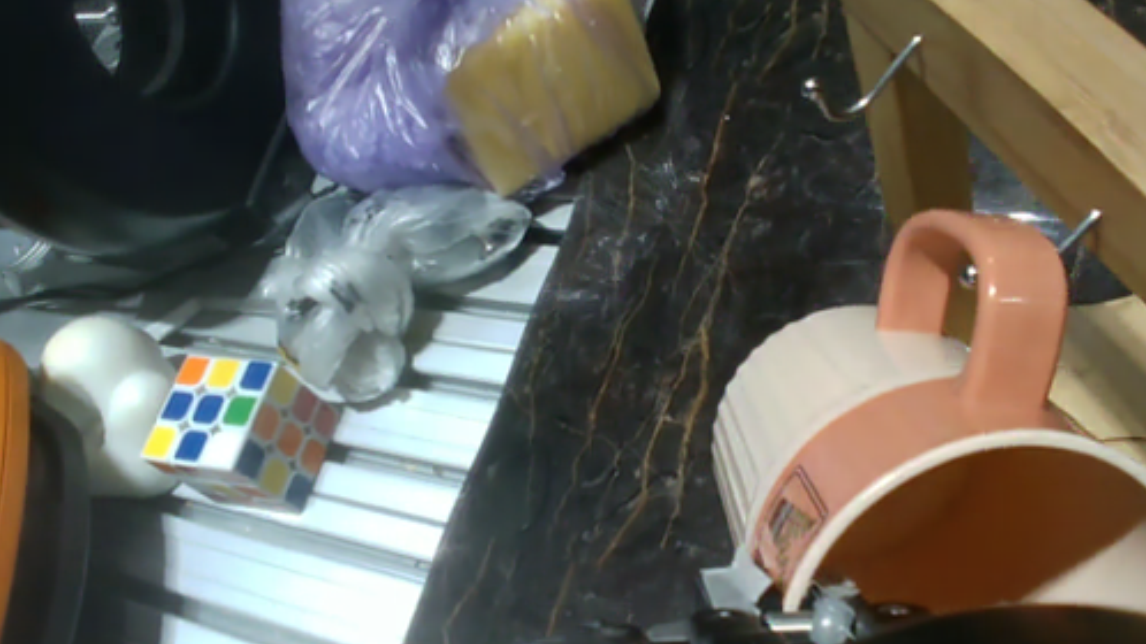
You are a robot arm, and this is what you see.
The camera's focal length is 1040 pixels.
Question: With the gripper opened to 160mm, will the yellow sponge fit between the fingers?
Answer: Yes.

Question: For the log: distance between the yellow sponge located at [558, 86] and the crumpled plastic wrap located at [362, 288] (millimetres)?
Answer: Approximately 133mm.

